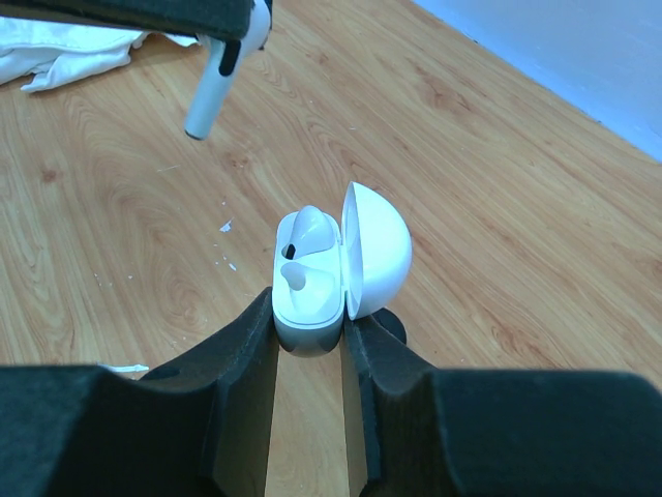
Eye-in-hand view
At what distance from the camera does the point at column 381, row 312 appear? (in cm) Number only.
29.7
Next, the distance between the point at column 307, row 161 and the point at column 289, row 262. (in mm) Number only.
308
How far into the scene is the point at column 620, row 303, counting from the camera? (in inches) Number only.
13.7
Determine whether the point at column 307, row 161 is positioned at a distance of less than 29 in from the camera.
yes
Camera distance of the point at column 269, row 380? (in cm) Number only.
11.4
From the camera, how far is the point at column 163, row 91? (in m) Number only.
0.455
